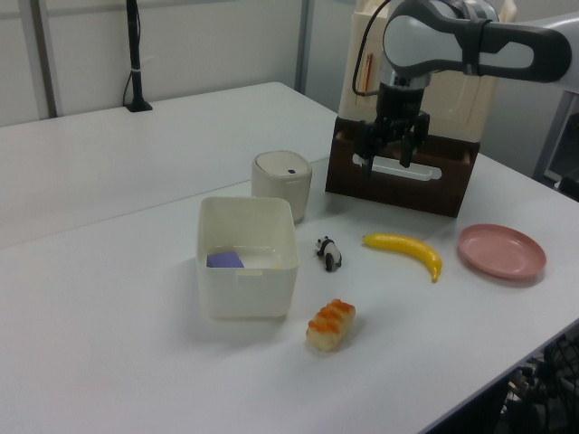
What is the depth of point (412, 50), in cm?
73.3
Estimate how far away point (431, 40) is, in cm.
71.3
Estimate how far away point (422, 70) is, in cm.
74.8
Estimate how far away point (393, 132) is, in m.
0.949
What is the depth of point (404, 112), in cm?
91.7
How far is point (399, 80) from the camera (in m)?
0.883
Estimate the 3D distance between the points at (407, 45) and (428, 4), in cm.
6.4
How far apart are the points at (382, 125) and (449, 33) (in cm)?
25.8
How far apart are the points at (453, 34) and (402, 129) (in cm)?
28.5
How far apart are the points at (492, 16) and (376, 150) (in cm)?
28.1
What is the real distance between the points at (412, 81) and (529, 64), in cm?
25.7
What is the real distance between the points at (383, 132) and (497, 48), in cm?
30.7
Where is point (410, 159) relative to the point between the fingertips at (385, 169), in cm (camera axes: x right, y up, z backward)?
4.6, 1.9, -0.3
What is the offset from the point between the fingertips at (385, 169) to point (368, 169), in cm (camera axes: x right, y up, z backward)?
-3.7, -0.3, 3.5
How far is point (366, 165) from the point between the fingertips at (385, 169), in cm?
5.9
